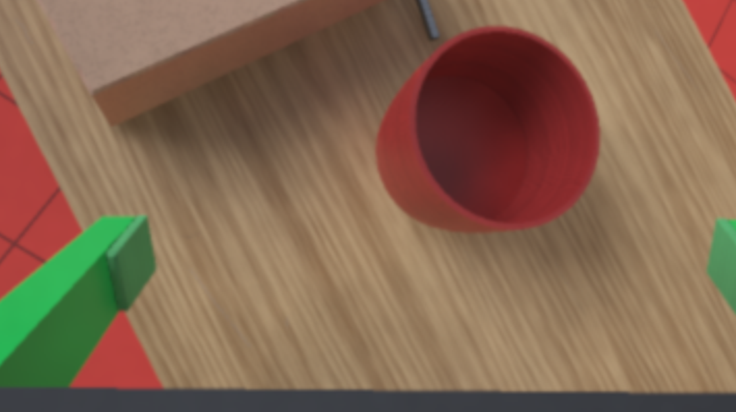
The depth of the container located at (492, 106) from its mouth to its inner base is 3.6 cm.
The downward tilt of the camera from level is 76°.
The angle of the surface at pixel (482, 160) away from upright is 90°.
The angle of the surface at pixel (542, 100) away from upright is 2°.
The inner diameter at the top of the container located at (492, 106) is 4.8 cm.
